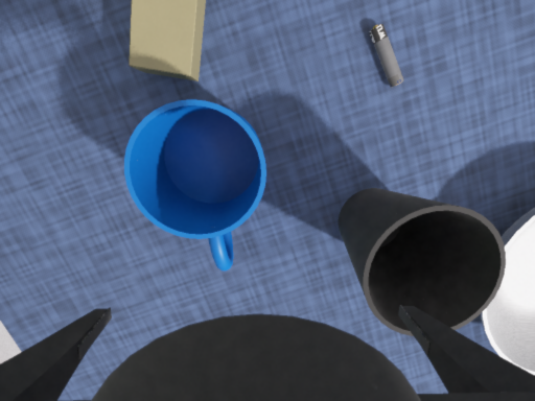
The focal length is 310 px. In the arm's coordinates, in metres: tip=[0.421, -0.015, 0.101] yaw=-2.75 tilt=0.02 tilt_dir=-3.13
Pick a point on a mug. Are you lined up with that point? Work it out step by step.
Mug: at (196, 172)
Spot straight below the gripper: (254, 199)
Gap right in the image ≈ -0.046 m
Gap up in the image ≈ 0.023 m
Image right, in the arm's axes = (cos(yaw), sin(yaw)) = (cos(-2.75), sin(-2.75)) = (-0.924, -0.382)
Image up, in the arm's axes = (-sin(yaw), cos(yaw)) = (0.382, -0.924)
Move = gap right * image right + gap up * image up = -0.046 * (-0.924, -0.382) + 0.023 * (0.382, -0.924) = (0.051, -0.004) m
New position = tip + move = (0.421, -0.015) + (0.051, -0.004) = (0.472, -0.019) m
Distance to move = sqrt(0.051^2 + (-0.004)^2) = 0.051 m
Lined up (within 0.02 m)? 0.051 >= 0.02, so no
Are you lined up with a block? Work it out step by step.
Block: at (167, 37)
Spot straight below the gripper: (254, 199)
Gap right in the image ≈ -0.055 m
Gap up in the image ≈ 0.116 m
Image right, in the arm's axes = (cos(yaw), sin(yaw)) = (cos(-2.75), sin(-2.75)) = (-0.924, -0.382)
Image up, in the arm's axes = (-sin(yaw), cos(yaw)) = (0.382, -0.924)
Move = gap right * image right + gap up * image up = -0.055 * (-0.924, -0.382) + 0.116 * (0.382, -0.924) = (0.095, -0.086) m
New position = tip + move = (0.421, -0.015) + (0.095, -0.086) = (0.516, -0.101) m
Distance to move = sqrt(0.095^2 + (-0.086)^2) = 0.128 m
Lined up (within 0.02 m)? 0.128 >= 0.02, so no
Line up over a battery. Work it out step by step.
Battery: at (386, 54)
Spot straight below the gripper: (254, 199)
Gap right in the image ≈ 0.097 m
Gap up in the image ≈ 0.111 m
Image right, in the arm's axes = (cos(yaw), sin(yaw)) = (cos(-2.75), sin(-2.75)) = (-0.924, -0.382)
Image up, in the arm's axes = (-sin(yaw), cos(yaw)) = (0.382, -0.924)
Move = gap right * image right + gap up * image up = 0.097 * (-0.924, -0.382) + 0.111 * (0.382, -0.924) = (-0.047, -0.140) m
New position = tip + move = (0.421, -0.015) + (-0.047, -0.140) = (0.374, -0.155) m
Distance to move = sqrt((-0.047)^2 + (-0.140)^2) = 0.148 m
Lined up to begin with (within 0.02 m)? 0.148 >= 0.02, so no
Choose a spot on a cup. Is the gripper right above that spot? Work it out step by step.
Cup: at (421, 256)
Spot straight below the gripper: (254, 199)
Gap right in the image ≈ 0.128 m
Gap up in the image ≈ -0.036 m
Image right, in the arm's axes = (cos(yaw), sin(yaw)) = (cos(-2.75), sin(-2.75)) = (-0.924, -0.382)
Image up, in the arm's axes = (-sin(yaw), cos(yaw)) = (0.382, -0.924)
Move = gap right * image right + gap up * image up = 0.128 * (-0.924, -0.382) + (-0.036) * (0.382, -0.924) = (-0.132, -0.016) m
New position = tip + move = (0.421, -0.015) + (-0.132, -0.016) = (0.289, -0.031) m
Distance to move = sqrt((-0.132)^2 + (-0.016)^2) = 0.133 m
Lined up (within 0.02 m)? 0.133 >= 0.02, so no
